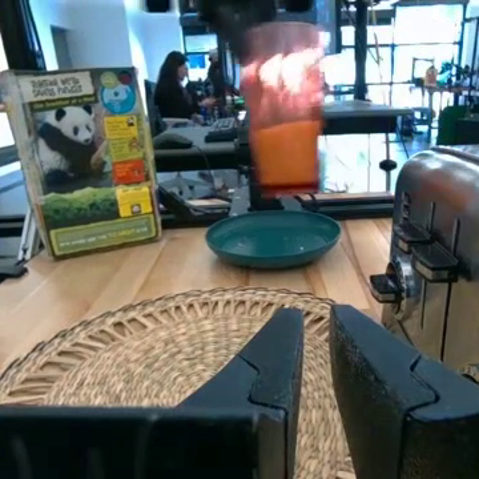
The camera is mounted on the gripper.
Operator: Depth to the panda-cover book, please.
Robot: 58.7 cm
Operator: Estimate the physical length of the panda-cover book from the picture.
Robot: 25.4 cm
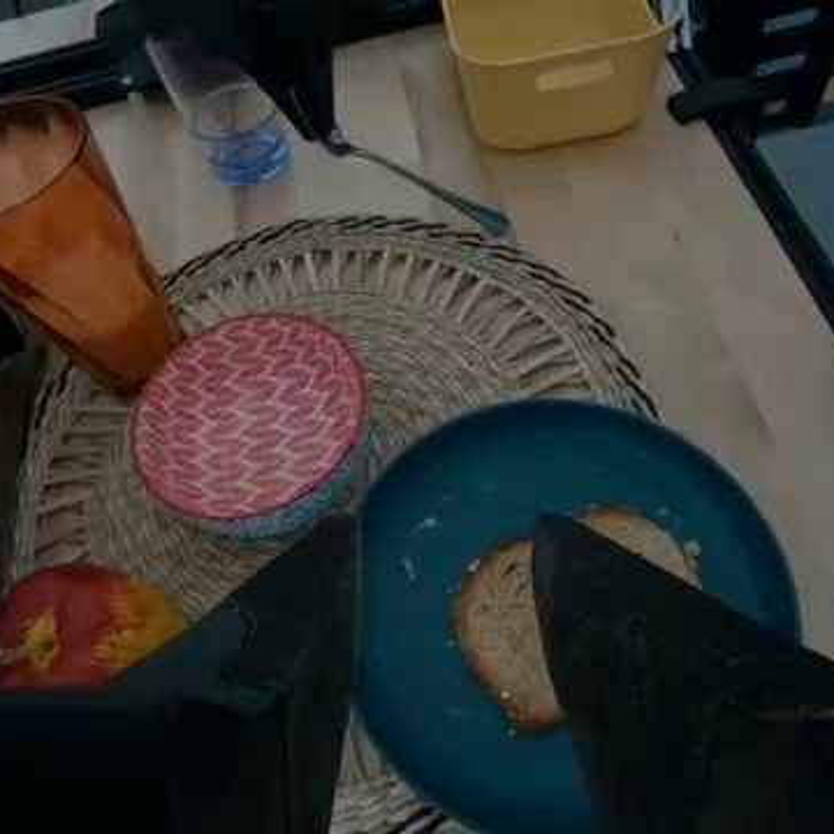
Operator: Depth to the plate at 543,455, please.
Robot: 38.1 cm
